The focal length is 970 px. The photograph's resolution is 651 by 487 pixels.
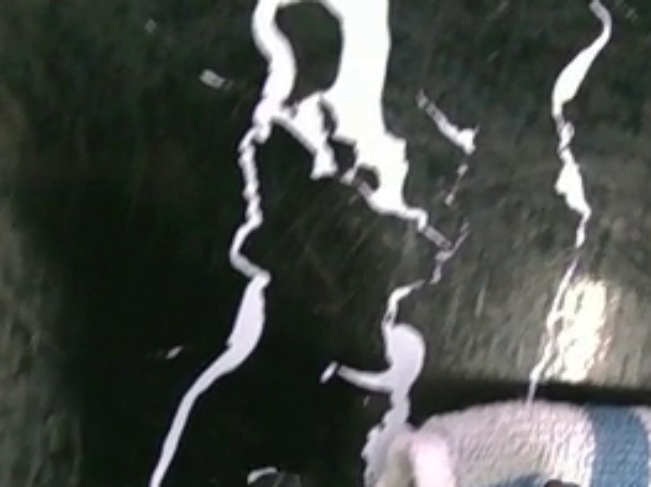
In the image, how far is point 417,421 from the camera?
0.154 meters

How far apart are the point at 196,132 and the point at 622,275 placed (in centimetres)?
7.3

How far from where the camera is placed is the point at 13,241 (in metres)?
0.136

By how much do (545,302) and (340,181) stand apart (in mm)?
40

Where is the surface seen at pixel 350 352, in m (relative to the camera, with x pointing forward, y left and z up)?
(0.150, -0.004, -0.017)

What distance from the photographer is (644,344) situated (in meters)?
0.162

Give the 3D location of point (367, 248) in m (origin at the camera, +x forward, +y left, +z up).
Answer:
(0.148, -0.007, -0.001)

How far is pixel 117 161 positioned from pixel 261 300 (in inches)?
1.09

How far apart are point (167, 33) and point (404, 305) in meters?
0.052

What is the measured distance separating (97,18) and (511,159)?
62 millimetres

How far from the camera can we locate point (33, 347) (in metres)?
0.138

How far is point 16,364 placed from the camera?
0.453 ft

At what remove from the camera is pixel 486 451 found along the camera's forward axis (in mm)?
145

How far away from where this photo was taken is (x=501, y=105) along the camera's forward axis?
149 millimetres

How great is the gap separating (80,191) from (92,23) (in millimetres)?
22

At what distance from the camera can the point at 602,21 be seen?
15.1 cm

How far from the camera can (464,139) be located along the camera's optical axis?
0.488ft

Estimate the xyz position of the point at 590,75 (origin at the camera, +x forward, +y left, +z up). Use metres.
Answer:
(0.152, -0.041, 0.026)
